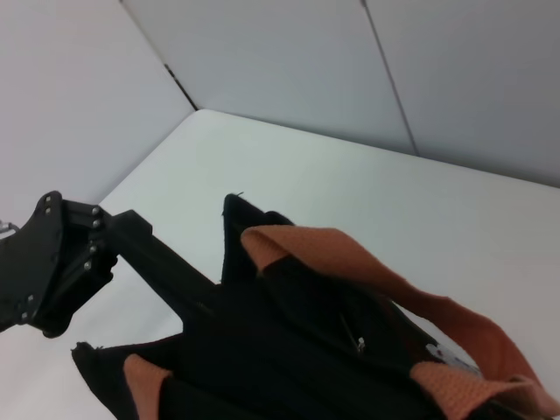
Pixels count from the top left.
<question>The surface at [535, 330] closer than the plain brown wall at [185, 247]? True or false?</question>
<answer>No plain brown wall in view.</answer>
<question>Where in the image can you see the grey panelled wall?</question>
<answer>[289, 61]</answer>
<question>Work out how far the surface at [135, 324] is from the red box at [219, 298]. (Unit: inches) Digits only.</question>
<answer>No red box in this image.</answer>
